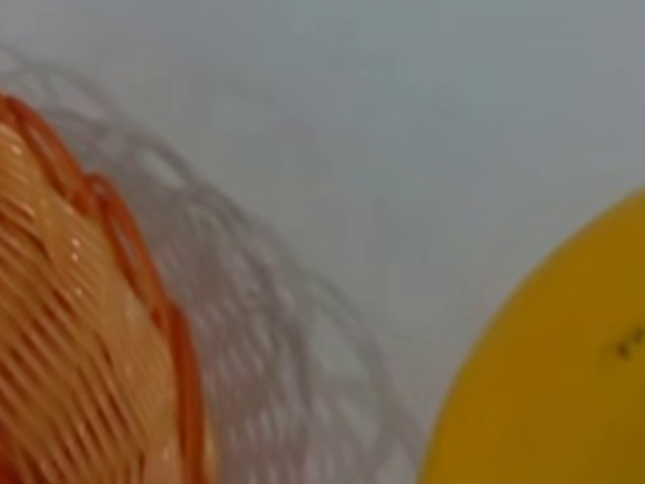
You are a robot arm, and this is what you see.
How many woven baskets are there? One, partly in view
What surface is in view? A plain pale grey surface
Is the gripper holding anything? No gripper is visible, and nothing is seen being held.
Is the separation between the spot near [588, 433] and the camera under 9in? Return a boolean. True
